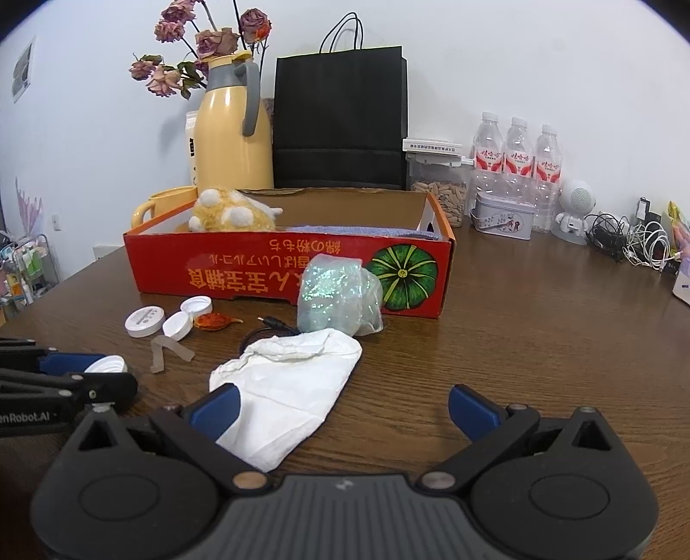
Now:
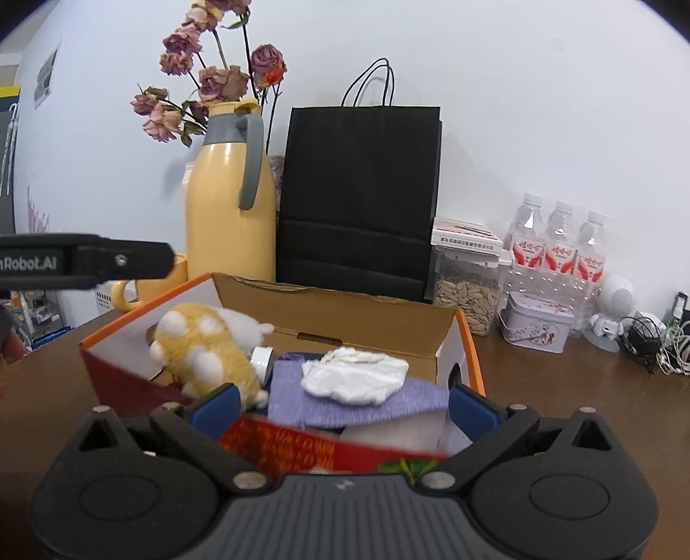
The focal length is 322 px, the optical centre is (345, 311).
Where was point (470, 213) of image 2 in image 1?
[437, 132]
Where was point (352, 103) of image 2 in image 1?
[328, 50]
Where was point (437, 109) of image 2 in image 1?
[399, 48]
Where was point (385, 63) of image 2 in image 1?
[353, 17]
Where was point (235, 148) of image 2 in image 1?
[235, 90]
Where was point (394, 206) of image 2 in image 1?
[370, 126]
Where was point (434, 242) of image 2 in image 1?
[405, 149]
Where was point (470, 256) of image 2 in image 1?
[437, 158]
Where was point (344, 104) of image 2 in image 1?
[321, 51]
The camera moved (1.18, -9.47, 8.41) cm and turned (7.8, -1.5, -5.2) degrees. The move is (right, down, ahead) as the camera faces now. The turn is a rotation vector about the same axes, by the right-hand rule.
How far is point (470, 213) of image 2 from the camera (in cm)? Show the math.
Same point in image 1: (437, 132)
Lens distortion: too large to triangulate
Depth by eye: about 52.3 cm
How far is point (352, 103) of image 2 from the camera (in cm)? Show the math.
Same point in image 1: (328, 50)
Lens distortion: too large to triangulate
Depth by eye: about 51.3 cm
